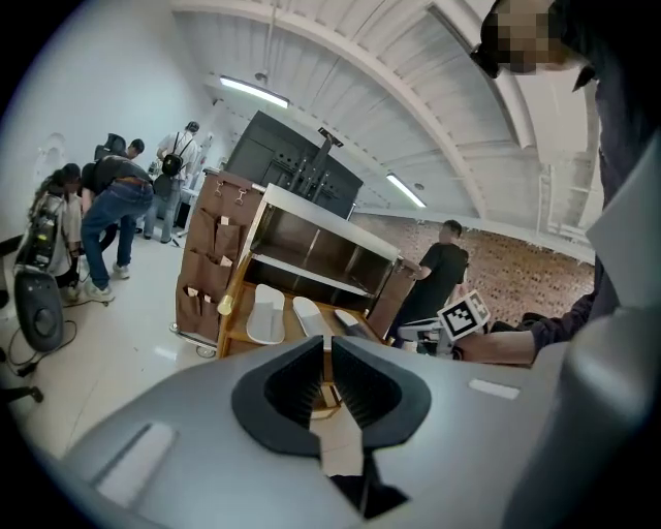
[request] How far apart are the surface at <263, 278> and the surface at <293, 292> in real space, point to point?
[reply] approx. 0.264 m
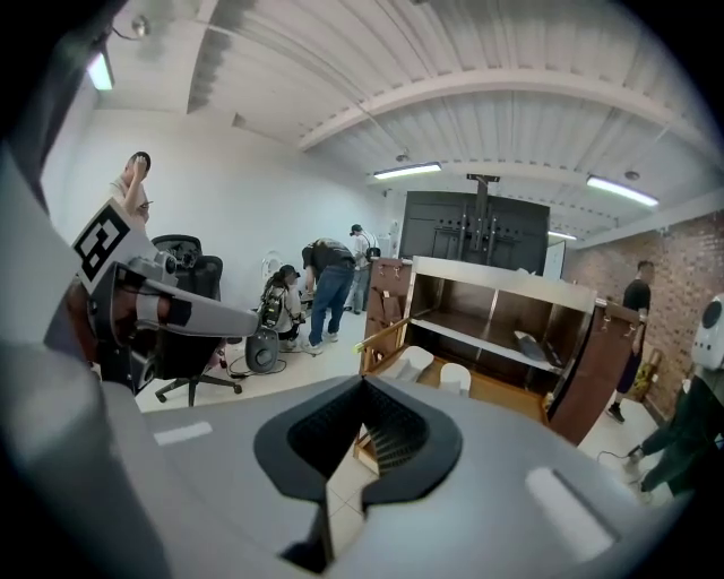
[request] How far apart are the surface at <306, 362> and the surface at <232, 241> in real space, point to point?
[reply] approx. 1.963 m
